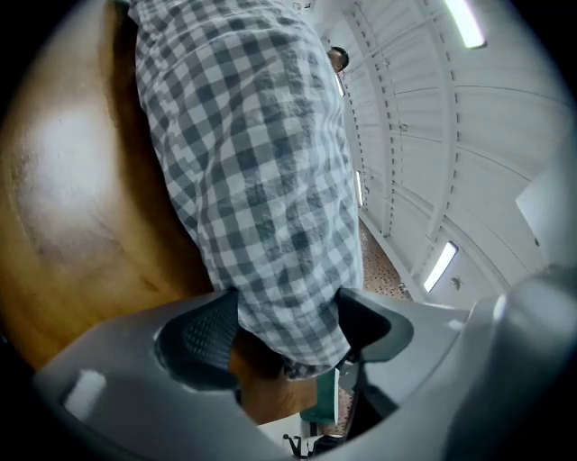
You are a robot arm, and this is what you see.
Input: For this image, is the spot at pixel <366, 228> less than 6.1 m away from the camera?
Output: Yes.
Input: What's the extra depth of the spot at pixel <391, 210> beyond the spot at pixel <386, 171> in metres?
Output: 0.43
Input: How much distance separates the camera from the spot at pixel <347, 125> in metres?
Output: 3.02
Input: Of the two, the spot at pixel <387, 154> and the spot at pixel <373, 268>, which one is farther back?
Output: spot at pixel <373, 268>
